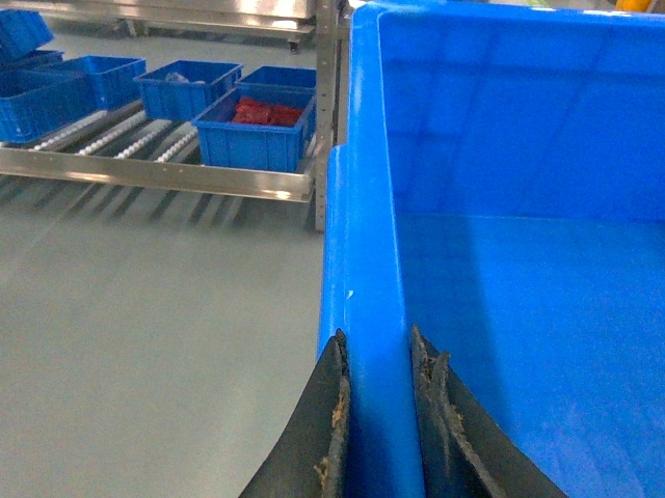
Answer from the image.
**Is the point at x=614, y=378 more remote from the camera than the point at x=439, y=228? (Y/N)**
N

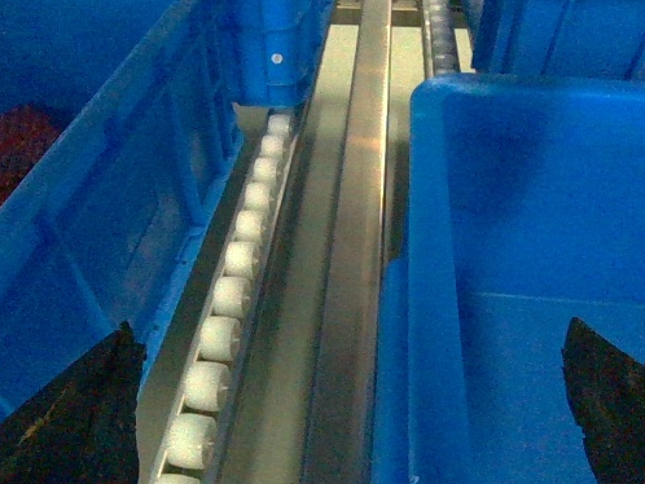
**Is the point at x=157, y=264 more remote from the camera than the point at x=71, y=320? (Y/N)**
Y

